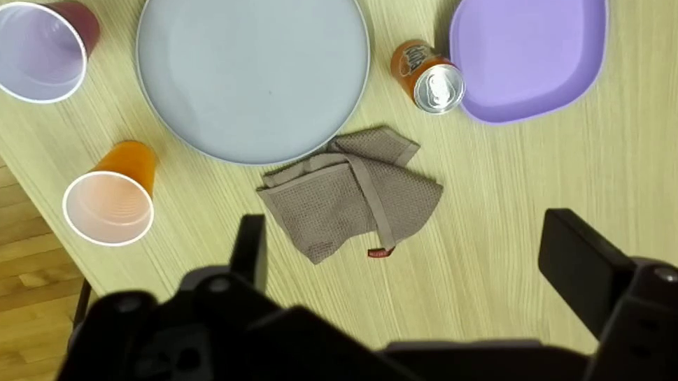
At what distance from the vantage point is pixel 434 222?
735 mm

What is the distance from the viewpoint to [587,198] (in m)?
0.749

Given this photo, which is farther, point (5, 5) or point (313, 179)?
point (313, 179)

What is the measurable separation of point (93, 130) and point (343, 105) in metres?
0.305

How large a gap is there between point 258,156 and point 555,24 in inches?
15.26

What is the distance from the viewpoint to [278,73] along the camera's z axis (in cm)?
59.7

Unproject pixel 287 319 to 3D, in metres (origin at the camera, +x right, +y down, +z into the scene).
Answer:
(-0.010, 0.024, 0.096)

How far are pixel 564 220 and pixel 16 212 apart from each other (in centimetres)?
159.2

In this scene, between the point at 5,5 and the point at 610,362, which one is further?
the point at 5,5

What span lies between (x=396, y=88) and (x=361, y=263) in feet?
0.869

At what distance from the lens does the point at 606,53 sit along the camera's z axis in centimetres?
64.2

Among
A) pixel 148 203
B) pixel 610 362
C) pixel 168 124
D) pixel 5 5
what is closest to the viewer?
pixel 610 362

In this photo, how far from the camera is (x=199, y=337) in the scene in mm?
112

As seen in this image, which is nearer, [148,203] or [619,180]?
[148,203]

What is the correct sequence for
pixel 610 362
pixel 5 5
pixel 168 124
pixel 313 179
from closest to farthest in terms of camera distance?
1. pixel 610 362
2. pixel 5 5
3. pixel 168 124
4. pixel 313 179

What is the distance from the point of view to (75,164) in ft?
2.052

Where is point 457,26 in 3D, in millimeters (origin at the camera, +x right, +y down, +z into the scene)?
(136, -189, 599)

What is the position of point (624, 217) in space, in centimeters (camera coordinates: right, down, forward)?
(41.3, 3.9, 77.5)

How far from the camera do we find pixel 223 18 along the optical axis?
1.828 feet

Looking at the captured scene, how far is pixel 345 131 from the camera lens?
0.648 m

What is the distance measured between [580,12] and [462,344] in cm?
61.9

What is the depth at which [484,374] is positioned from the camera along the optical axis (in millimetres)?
92

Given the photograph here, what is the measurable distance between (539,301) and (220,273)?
814mm
